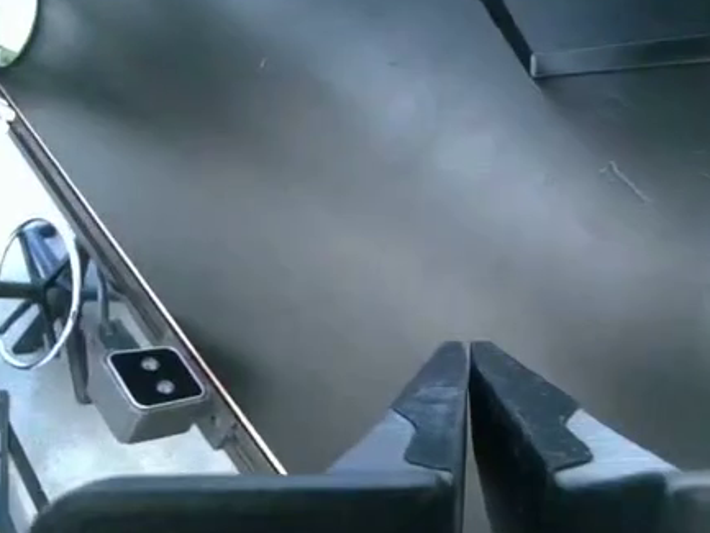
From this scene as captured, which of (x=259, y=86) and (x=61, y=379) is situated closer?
(x=259, y=86)

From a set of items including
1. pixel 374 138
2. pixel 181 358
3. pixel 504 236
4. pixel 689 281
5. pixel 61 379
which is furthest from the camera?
pixel 61 379

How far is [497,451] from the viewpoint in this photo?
0.078m

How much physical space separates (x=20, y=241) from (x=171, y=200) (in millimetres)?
1783

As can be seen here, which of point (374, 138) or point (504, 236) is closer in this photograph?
point (504, 236)

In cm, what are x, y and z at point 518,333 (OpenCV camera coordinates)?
(7.3, 3.0, 23.2)

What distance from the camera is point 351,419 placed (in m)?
0.276

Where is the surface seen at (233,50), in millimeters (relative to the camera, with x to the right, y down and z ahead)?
(-76, -137, 350)

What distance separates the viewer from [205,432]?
32.3cm

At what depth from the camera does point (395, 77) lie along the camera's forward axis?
280mm

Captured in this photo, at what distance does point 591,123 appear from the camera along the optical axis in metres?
0.223

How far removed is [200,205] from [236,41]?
0.106 metres

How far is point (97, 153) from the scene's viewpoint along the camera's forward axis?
1.375ft

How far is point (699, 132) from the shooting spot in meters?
0.199

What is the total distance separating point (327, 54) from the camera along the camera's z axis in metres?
0.307

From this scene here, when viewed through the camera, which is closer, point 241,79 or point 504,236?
point 504,236

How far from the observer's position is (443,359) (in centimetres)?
9.2

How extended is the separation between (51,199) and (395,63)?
0.310 metres

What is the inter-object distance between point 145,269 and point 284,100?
0.150 m

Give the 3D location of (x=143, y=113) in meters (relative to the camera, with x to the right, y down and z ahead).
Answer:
(-0.147, -0.107, 0.395)

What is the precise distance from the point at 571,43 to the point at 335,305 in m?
0.172

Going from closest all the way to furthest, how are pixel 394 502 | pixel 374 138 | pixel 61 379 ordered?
pixel 394 502, pixel 374 138, pixel 61 379

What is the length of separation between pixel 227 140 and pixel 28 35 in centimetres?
26.6
